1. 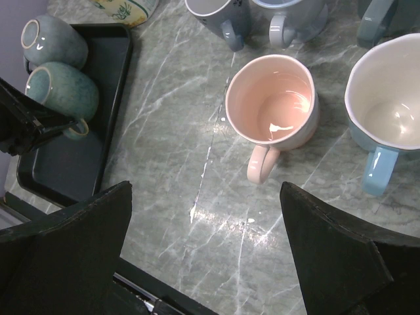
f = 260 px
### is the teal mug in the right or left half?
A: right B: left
B

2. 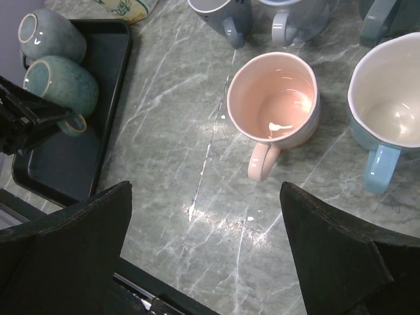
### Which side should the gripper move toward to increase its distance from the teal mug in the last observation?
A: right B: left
A

